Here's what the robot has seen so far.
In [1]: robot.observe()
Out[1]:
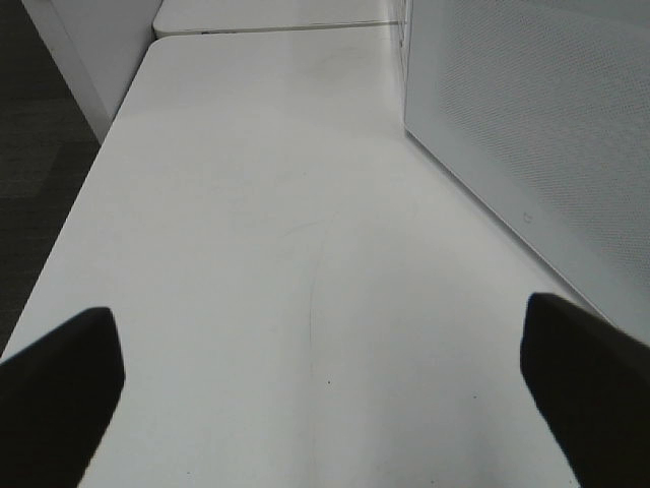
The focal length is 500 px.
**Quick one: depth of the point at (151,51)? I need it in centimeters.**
71.0

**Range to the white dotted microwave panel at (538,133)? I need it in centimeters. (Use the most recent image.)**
37.2

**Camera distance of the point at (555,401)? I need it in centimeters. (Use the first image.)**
10.9

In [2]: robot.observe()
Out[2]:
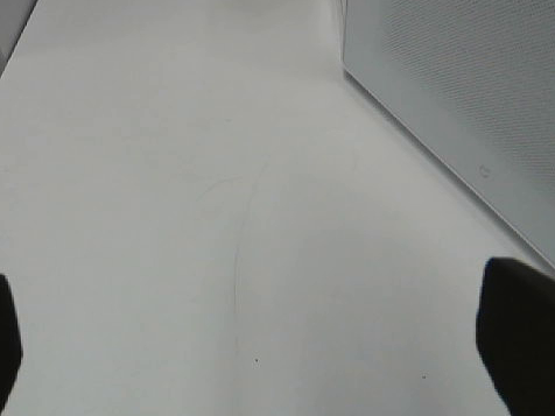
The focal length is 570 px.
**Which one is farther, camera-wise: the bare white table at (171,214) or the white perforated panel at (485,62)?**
bare white table

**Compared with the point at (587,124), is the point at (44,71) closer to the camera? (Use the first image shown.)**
No.

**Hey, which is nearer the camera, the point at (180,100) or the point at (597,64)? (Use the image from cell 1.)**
point at (597,64)

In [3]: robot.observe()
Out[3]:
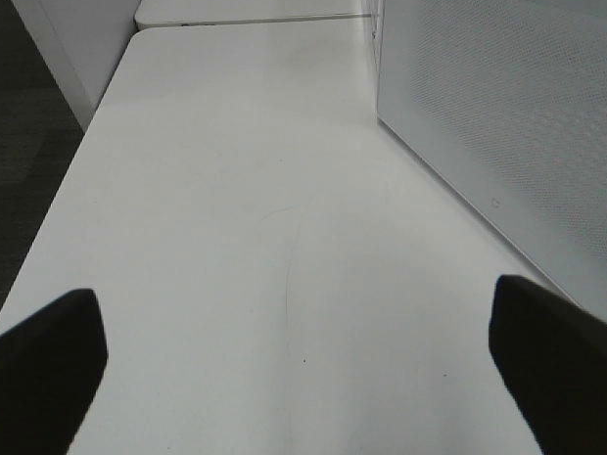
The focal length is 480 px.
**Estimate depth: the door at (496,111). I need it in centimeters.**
37.5

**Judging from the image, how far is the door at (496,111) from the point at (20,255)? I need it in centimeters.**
132.5

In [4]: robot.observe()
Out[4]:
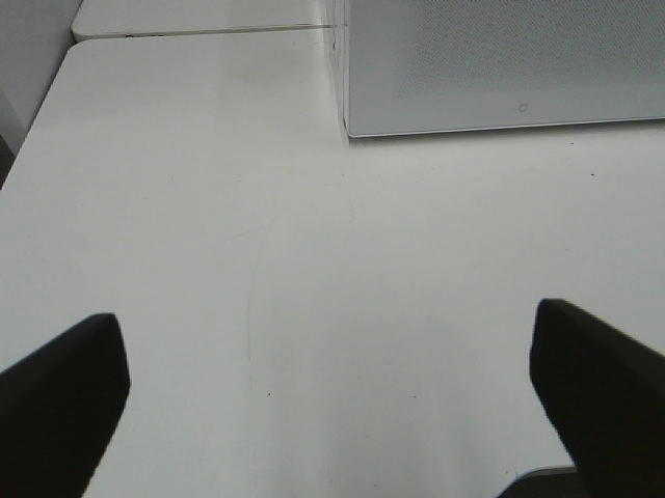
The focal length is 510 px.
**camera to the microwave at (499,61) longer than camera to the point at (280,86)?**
No.

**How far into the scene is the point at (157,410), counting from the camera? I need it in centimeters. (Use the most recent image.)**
36.9

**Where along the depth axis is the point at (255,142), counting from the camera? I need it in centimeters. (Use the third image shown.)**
54.4

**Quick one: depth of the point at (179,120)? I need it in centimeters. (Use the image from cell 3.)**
57.7

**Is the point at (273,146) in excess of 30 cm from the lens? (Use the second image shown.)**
Yes.

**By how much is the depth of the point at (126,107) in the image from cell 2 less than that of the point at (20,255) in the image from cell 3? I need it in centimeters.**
78.1

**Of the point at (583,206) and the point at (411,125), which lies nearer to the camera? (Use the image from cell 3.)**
point at (583,206)

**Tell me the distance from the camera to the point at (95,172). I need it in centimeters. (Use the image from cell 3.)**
53.1

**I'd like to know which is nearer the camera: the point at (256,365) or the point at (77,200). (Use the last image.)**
point at (256,365)

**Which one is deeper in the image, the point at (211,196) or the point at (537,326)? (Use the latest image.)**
point at (211,196)

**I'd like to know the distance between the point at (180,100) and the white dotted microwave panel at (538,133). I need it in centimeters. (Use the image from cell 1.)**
43.2

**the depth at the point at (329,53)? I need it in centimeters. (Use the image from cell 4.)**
67.4

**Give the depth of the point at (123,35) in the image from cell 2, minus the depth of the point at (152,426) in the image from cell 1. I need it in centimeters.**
24.2

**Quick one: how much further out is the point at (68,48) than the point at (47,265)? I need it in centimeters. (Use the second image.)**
16.5

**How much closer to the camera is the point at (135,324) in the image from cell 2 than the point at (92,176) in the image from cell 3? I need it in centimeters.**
12.7

